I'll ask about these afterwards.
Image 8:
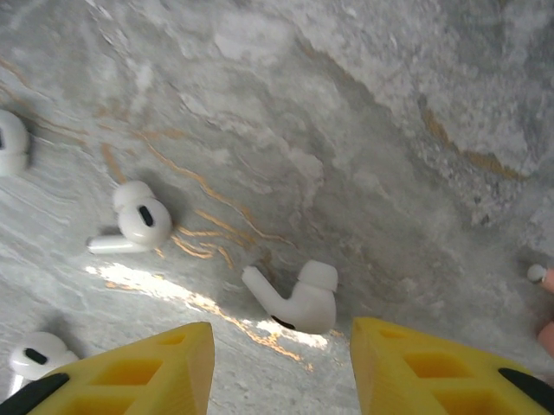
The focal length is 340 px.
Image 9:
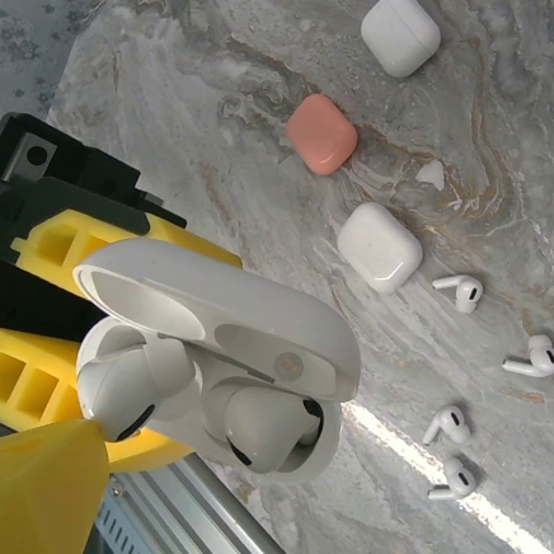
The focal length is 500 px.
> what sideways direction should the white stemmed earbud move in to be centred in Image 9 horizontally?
left
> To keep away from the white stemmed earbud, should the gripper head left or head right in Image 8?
right
